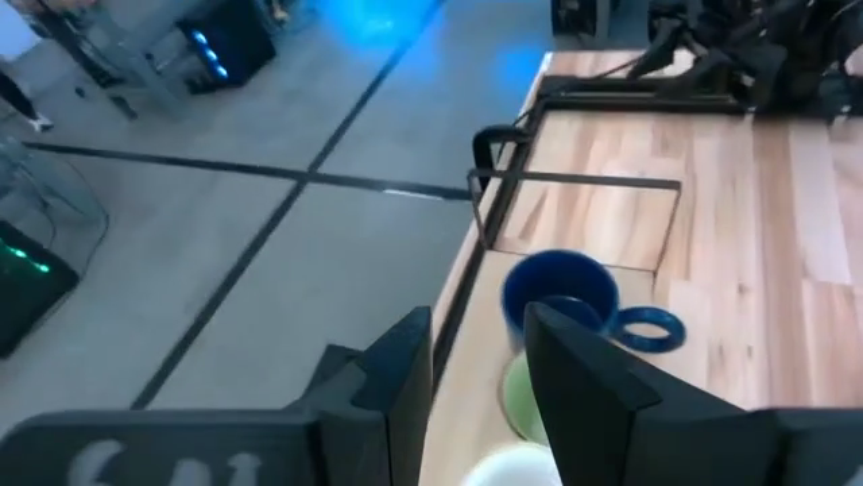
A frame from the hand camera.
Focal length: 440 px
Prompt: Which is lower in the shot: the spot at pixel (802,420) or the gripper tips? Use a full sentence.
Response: The spot at pixel (802,420) is lower in the shot.

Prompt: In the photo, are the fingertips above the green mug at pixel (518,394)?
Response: Yes.

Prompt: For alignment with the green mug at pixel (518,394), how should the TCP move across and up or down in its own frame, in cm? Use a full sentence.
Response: It's 5.4 cm to the right and 17.1 cm down in the gripper's frame.

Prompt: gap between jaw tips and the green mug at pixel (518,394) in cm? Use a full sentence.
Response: The Euclidean distance from the gripper fingertips to the green mug at pixel (518,394) is 26.0 cm.

